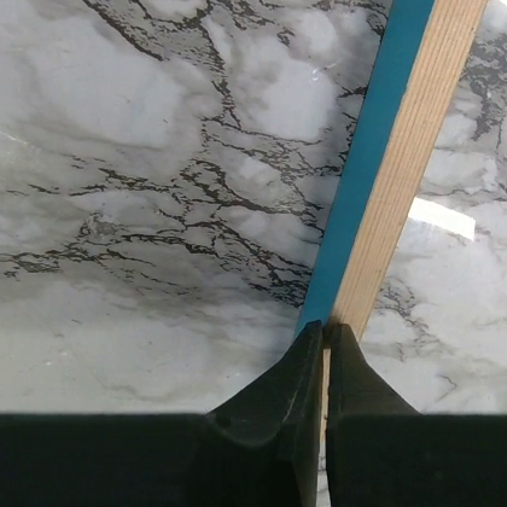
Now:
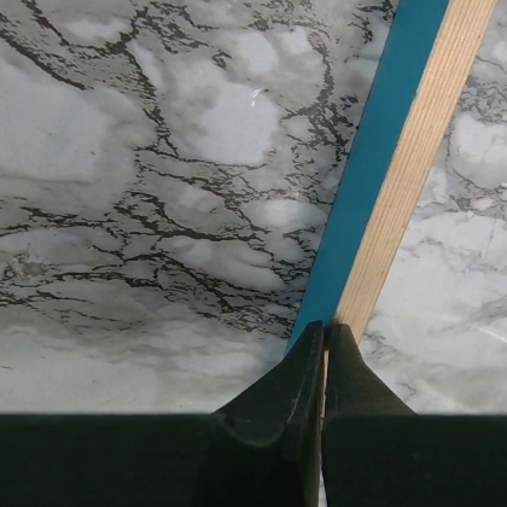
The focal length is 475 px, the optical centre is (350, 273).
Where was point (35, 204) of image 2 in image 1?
[112, 166]
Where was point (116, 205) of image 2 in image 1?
[182, 172]
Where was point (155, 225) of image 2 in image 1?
[215, 193]
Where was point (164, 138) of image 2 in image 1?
[229, 110]
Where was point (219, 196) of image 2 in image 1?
[276, 169]
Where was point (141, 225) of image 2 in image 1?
[203, 192]
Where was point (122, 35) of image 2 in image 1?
[198, 11]
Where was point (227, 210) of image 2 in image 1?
[283, 184]
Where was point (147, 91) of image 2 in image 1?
[217, 64]
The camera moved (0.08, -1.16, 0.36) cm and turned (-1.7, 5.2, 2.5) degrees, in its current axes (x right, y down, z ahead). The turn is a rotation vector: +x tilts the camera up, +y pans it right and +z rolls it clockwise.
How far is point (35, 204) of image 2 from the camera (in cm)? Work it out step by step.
In image 1: (112, 166)
Lens distortion: small
Corrected for the turn = (112, 166) rotated by (1.7, -5.2, -2.5) degrees = (48, 157)
Parallax in y = 157 - 204 = -47 px
Pixels from centre = 157 - 273 = -116 px
Depth = (focal length × move down - pixels from centre × move ahead) / parallax = (475 × (-1.16) - (-116) × 0.36) / (-47) = (-551 - (-41.76)) / (-47) = -509.24 / (-47) = 10.8 cm
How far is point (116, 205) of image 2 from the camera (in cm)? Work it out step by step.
In image 1: (182, 172)
Lens distortion: small
Corrected for the turn = (182, 172) rotated by (1.7, -5.2, -2.5) degrees = (126, 162)
Parallax in y = 162 - 205 = -43 px
Pixels from centre = 162 - 273 = -111 px
Depth = (focal length × move down - pixels from centre × move ahead) / parallax = (475 × (-1.16) - (-111) × 0.36) / (-43) = (-551 - (-39.96)) / (-43) = -511.04 / (-43) = 11.9 cm
